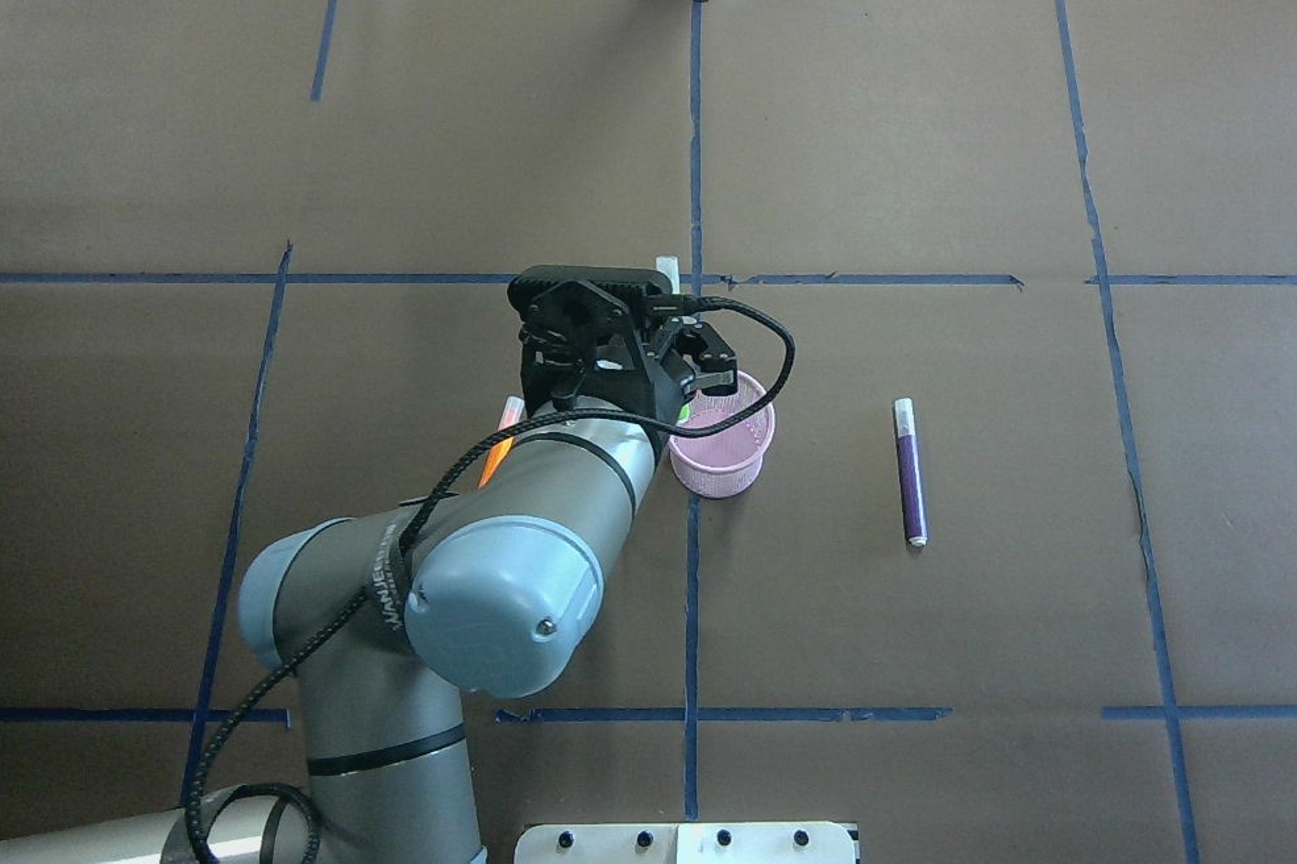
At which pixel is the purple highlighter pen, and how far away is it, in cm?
(905, 410), 85.1 cm
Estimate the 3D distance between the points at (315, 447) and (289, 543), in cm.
39.2
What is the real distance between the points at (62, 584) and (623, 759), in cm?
50.4
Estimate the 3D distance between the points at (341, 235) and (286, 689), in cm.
42.4
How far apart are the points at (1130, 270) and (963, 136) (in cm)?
21.7
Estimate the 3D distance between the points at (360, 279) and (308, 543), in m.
0.491
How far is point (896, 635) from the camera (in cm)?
78.5
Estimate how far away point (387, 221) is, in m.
0.919
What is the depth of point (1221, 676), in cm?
77.1
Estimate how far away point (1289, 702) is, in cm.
76.4
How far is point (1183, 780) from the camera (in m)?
0.740
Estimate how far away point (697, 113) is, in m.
0.969
